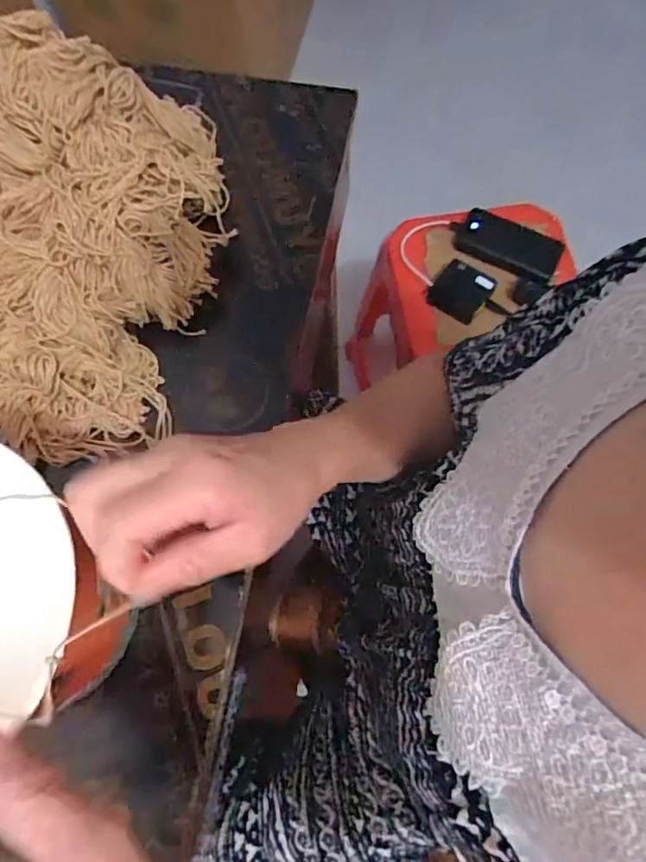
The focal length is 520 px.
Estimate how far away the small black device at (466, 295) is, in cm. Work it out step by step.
Opposite edges: (436, 276), (486, 304)
True size ~ 8.5 cm
Apparent size = sqrt((486 - 436)**2 + (304 - 276)**2) = 57 px
Distance from the camera = focal length * true size / apparent size = 520 * 8.5 / 57 = 77.5 cm
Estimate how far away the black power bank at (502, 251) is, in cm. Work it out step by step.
Opposite edges: (452, 223), (557, 267)
True size ~ 17.5 cm
Apparent size = sqrt((557 - 452)**2 + (267 - 223)**2) = 114 px
Distance from the camera = focal length * true size / apparent size = 520 * 17.5 / 114 = 79.8 cm
